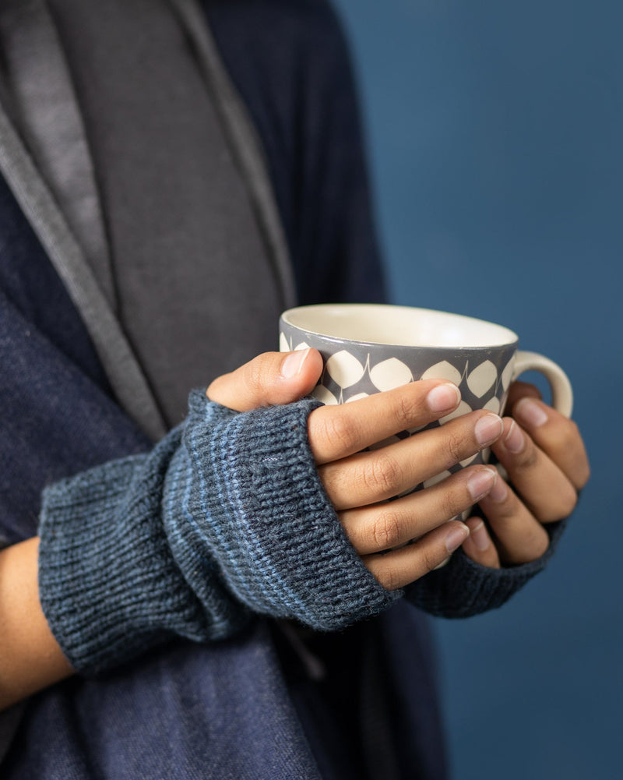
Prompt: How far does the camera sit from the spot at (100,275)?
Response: 552 mm

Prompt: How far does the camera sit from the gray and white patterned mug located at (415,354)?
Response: 416 mm

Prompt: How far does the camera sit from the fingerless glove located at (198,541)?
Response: 455 mm

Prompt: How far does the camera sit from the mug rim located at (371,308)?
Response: 523 mm

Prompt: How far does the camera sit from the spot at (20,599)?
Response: 479 mm

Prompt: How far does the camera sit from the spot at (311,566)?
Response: 428 mm

